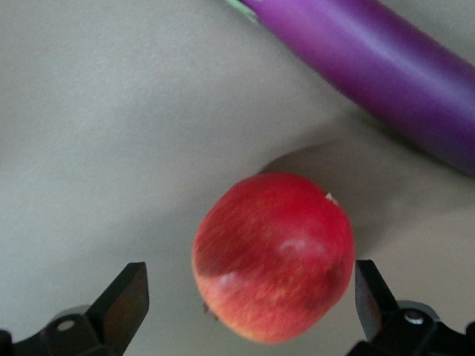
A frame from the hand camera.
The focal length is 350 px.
In the end effector frame, the vertical misalignment between the approach axis and the apple @ (275, 257) is 1.4 cm up.
For the jaws to reach the eggplant @ (399, 73), they need to travel 5.7 cm right, 8.7 cm up and 2.4 cm back.
Compared with the fingertips, the apple @ (275, 257) sits off to the side by 1.1 cm right.
